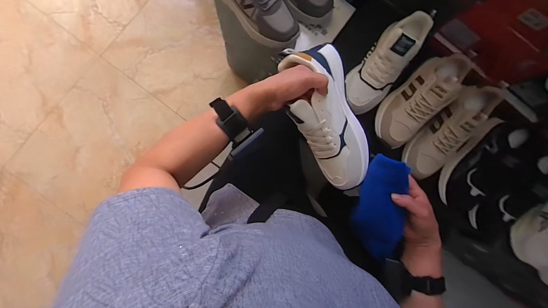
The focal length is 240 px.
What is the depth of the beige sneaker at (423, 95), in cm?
57.0
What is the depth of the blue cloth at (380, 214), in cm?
43.9
